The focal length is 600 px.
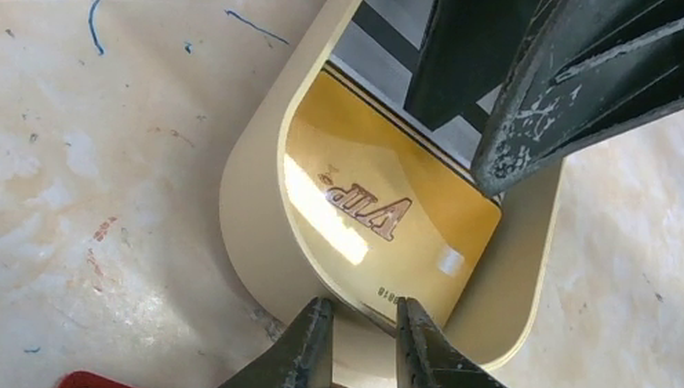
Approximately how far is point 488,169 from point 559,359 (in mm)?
133

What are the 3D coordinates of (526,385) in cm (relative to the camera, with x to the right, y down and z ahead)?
(7.6, 7.9, 23.8)

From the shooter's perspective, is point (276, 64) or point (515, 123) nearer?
point (515, 123)

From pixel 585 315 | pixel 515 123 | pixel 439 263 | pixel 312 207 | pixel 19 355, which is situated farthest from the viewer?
pixel 585 315

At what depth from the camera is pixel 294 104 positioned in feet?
0.50

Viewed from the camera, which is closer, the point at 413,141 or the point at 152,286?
the point at 152,286

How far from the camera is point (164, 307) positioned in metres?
0.16

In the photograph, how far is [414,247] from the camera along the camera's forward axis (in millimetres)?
198

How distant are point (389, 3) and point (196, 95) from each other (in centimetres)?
9.5

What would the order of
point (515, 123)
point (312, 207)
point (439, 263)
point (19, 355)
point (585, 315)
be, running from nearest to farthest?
point (19, 355) → point (515, 123) → point (312, 207) → point (439, 263) → point (585, 315)

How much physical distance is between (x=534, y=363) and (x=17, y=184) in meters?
0.20

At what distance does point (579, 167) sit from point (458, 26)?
0.500 feet

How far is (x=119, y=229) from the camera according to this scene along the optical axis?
6.35 inches

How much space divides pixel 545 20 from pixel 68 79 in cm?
12.6

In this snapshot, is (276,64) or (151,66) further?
(276,64)

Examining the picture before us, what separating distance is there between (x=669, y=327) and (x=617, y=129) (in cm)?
21.1

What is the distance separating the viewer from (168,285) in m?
0.16

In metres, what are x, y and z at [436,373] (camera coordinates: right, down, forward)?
(0.015, 0.029, 0.094)

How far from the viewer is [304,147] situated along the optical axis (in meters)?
0.18

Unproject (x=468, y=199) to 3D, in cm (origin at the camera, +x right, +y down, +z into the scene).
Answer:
(4.5, 0.2, 21.2)

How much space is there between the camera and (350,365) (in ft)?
0.52

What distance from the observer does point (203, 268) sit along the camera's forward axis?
172 mm

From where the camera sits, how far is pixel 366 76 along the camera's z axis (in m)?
0.22
